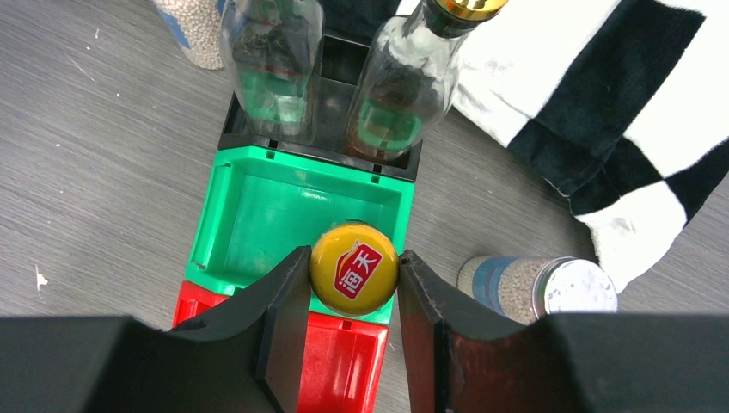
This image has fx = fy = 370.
Measured from the camera, the spot at column 647, row 92 is 26.5 cm away.
The spot at column 193, row 287 appears at a camera distance of 31.3 cm.
Between the spot at column 444, row 159 and the spot at column 395, row 212, the lens is nearest to the spot at column 395, row 212.
Looking through the camera, the spot at column 543, row 112 is about 30.2 cm away.
In the real scene, the spot at column 395, row 212 and the spot at column 543, row 112 are separated by 14.6 cm, point to point.
From the lens, the spot at column 462, row 366 is about 5.7 cm away.
A straight line from the spot at column 193, row 287 to the spot at column 444, row 159 would be 28.0 cm long.
